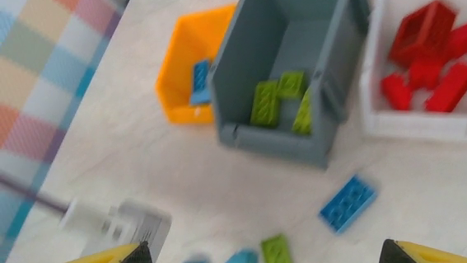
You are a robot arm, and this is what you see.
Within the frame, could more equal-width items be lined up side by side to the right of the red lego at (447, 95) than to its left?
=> no
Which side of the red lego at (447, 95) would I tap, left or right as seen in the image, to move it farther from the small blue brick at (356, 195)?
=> left
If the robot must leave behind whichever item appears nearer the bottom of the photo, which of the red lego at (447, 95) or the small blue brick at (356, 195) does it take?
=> the red lego
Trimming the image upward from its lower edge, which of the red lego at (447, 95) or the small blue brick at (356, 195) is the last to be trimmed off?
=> the red lego
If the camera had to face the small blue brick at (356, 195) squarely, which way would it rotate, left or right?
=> right
